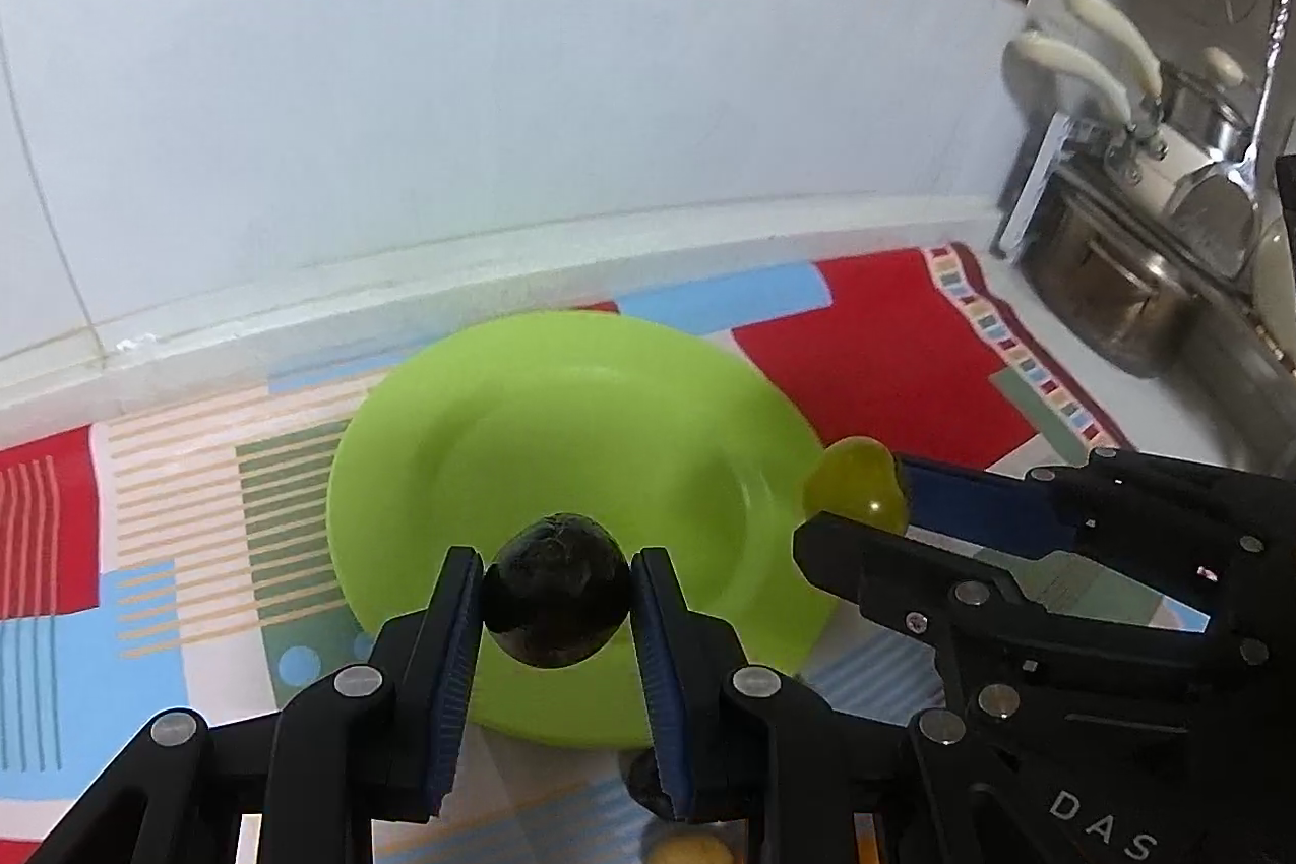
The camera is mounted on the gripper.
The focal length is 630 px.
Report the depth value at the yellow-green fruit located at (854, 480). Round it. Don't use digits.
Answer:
thirteen centimetres
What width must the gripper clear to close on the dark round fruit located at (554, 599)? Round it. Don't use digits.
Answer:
three centimetres
